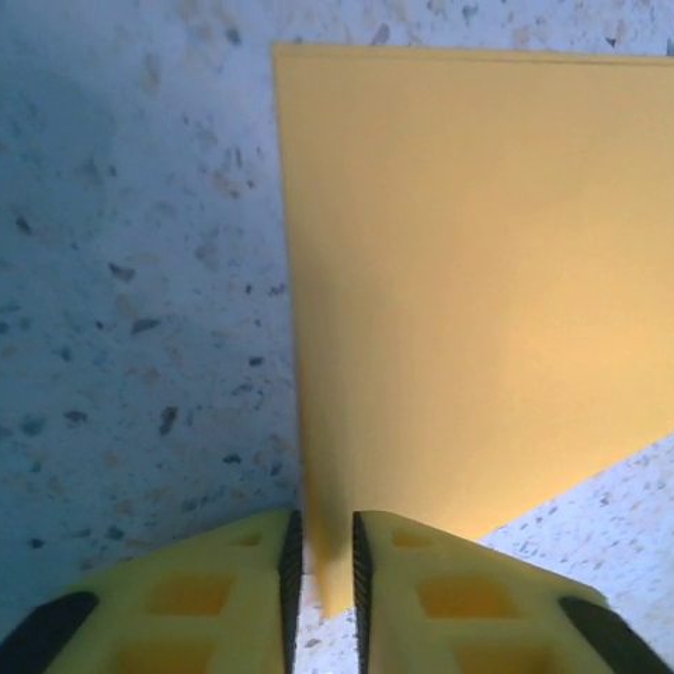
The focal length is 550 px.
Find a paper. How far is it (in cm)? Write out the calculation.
Location: (530, 232)
Endpoints: (521, 55), (521, 513)
Size in pixels = 513 - 55 = 458 px
Physical size ~ 9.6 cm
Distance = focal length * physical size / size in pixels = 550 * 9.6 / 458 = 11.5 cm
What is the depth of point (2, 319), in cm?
6.3
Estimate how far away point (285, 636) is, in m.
0.082
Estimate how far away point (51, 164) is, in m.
0.062
